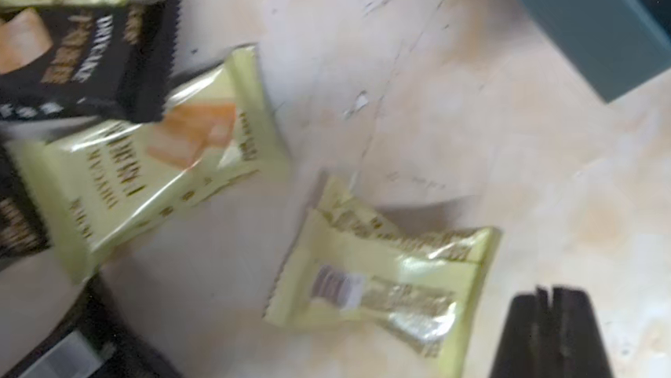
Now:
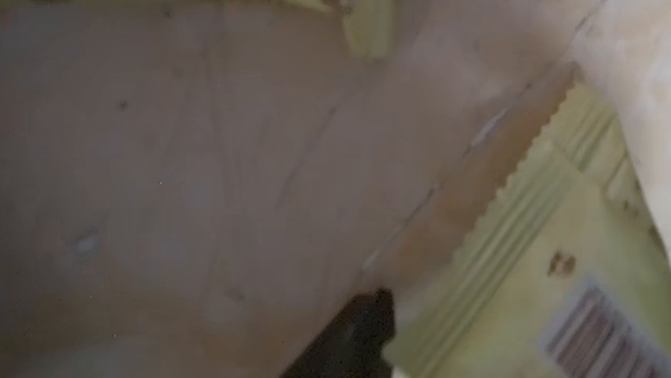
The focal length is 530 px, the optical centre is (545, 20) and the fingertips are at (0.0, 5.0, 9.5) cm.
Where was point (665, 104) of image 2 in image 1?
[440, 123]
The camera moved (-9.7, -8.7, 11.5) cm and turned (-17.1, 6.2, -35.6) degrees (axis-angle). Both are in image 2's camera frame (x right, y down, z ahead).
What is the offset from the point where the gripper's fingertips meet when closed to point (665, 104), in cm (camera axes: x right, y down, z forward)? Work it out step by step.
Match in image 1: (440, 123)
Lens distortion: small
With the camera's turn undone = (440, 123) rotated by (17.1, -6.2, 35.6) degrees = (388, -127)
Shift in x = 388 - 665 = -277 px
Pixels from centre = 388 - 545 = -157 px
Depth = (focal length * move right - pixels from centre * move ahead) / shift = (530 * (-9.7) - (-157) * 11.5) / (-277) = (-5141 - (-1805.5)) / (-277) = -3335.5 / (-277) = 12.0 cm
Right of the camera = (x - centre x) * depth / focal length = (665 - 545) * 12.0 / 530 = 2.7 cm
Down from the camera = (y - centre y) * depth / focal length = (104 - 20) * 12.0 / 530 = 1.9 cm
From the fingertips = (right, down, depth) - fingertips = (2.7, 1.9, 12.0) - (0.0, 5.0, 9.5) = (2.7, -3.1, 2.5) cm
Between the fingers? no
